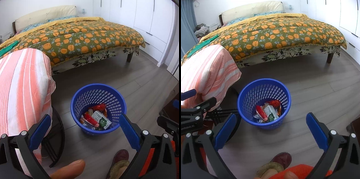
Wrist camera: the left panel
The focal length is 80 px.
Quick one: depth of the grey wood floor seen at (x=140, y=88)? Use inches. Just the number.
31.3
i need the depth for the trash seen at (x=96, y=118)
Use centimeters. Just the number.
48.2
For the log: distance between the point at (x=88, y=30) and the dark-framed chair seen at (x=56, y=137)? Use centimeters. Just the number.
81.0
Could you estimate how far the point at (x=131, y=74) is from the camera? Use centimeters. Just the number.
93.0
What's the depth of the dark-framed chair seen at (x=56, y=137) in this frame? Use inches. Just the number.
18.8
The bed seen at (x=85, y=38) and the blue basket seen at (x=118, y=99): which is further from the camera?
bed
